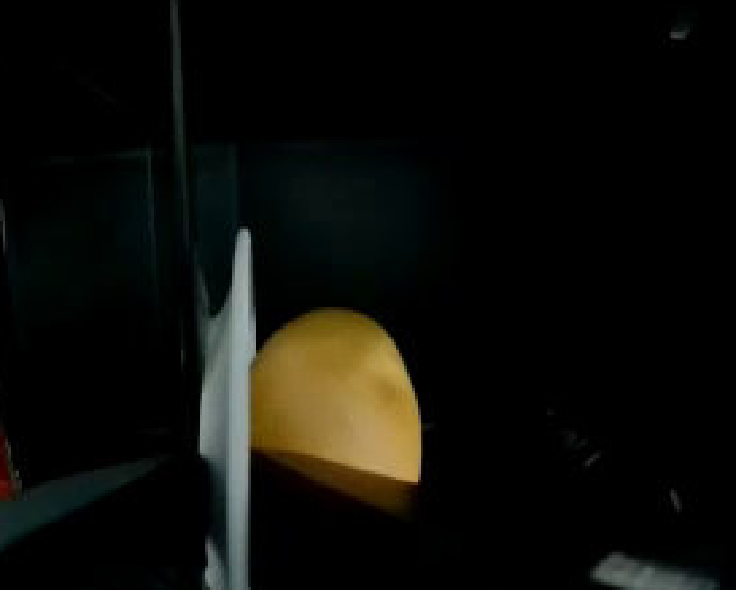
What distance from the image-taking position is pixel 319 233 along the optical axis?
13.02 inches

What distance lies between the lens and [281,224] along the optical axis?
0.320m

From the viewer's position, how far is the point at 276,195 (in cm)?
31.6

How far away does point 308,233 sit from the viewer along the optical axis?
0.328 meters

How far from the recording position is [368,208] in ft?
1.119

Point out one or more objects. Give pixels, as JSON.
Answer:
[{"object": "plate", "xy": [238, 462]}, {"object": "food", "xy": [338, 400]}]

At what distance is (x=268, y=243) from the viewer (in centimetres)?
31.9

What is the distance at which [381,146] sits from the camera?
33.7 cm

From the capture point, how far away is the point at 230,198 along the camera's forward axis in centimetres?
30.2
